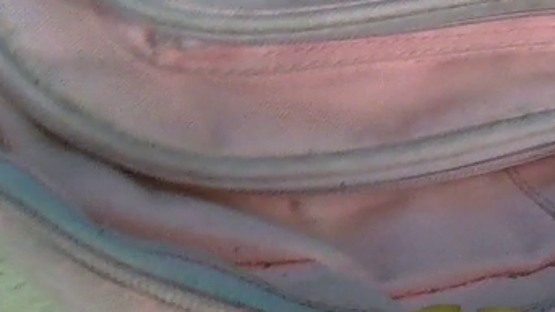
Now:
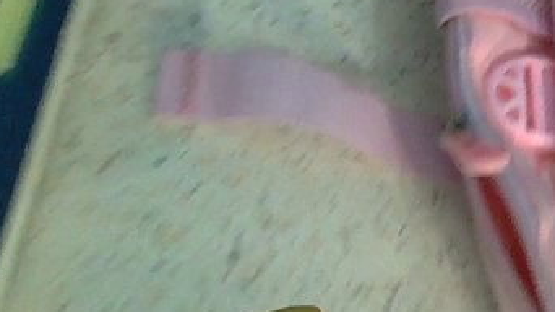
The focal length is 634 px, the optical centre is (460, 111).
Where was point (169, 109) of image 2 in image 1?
out of view
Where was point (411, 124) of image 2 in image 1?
out of view
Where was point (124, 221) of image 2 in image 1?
out of view
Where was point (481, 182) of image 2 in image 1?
out of view
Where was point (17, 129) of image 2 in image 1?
out of view
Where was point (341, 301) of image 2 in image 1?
out of view
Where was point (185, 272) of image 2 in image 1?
out of view
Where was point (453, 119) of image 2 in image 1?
out of view
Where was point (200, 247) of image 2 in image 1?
out of view
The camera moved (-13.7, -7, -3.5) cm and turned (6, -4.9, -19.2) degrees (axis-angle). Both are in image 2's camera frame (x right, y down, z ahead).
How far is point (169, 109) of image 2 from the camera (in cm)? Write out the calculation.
In image 1: out of view, so can't triangulate
Depth ~ 21.0 cm
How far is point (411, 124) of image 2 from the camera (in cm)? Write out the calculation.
In image 1: out of view, so can't triangulate
Depth ~ 24.4 cm
